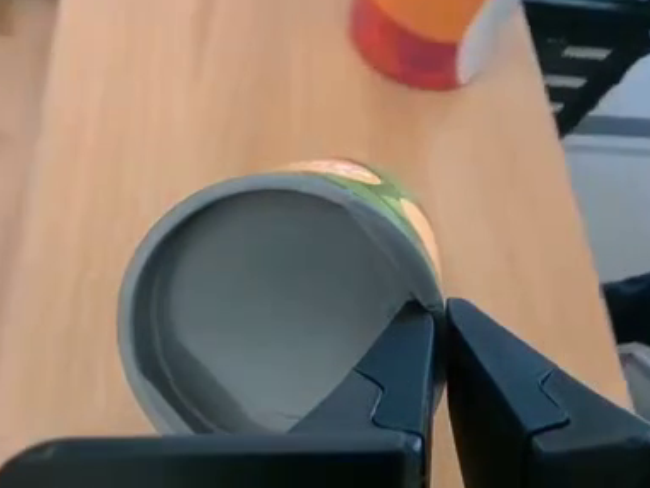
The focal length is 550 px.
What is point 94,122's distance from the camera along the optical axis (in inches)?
7.50

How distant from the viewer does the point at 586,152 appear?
136.9 centimetres

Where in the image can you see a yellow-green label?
(386,191)

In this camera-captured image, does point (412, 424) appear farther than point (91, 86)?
No

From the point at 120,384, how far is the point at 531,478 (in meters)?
0.131

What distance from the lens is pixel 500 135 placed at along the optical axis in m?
0.213

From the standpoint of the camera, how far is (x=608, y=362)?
7.17 inches

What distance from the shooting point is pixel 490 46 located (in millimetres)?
210

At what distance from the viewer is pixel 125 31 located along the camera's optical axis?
206mm

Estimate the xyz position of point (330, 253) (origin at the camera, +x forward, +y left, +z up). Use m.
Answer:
(0.113, -0.001, -0.002)

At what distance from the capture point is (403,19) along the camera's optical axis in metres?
0.191

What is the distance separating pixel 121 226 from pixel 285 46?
92mm

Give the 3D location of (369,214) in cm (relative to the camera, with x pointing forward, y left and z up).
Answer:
(10.0, -0.8, 0.5)

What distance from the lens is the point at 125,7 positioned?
0.210 meters

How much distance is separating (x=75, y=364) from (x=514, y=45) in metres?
0.207

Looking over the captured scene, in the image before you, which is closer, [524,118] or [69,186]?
[69,186]

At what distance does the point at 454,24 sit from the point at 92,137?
127mm

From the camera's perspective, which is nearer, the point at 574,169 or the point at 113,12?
the point at 113,12
